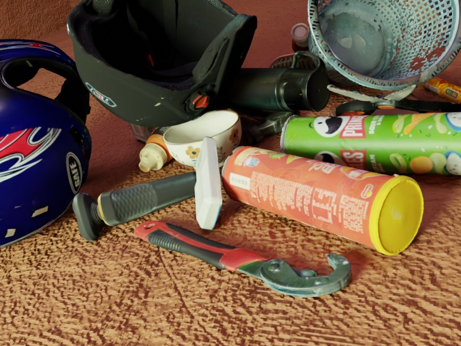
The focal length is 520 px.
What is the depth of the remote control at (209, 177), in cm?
62.7
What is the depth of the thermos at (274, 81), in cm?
82.0
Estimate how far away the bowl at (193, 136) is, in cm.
75.4
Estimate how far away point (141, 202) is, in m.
0.635
